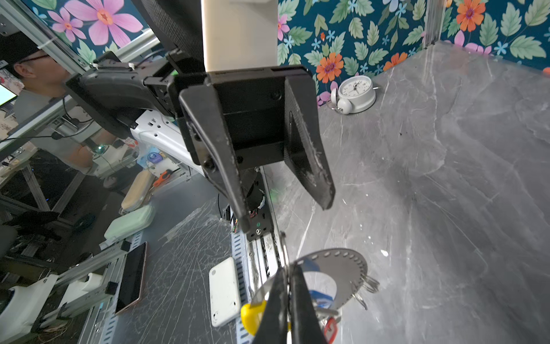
> Guess how far the spot at pixel (268, 214) is from the lens. Answer in centimeters.
50.1 centimeters
> Which is the more faraway one, the spot at pixel (128, 284) or the spot at pixel (124, 117)?
The spot at pixel (128, 284)
> The spot at pixel (230, 184): less than 5.8 centimeters from camera? (yes/no)
No
> Less than 100 centimeters between the lens and the spot at pixel (100, 310)? (yes/no)
Yes
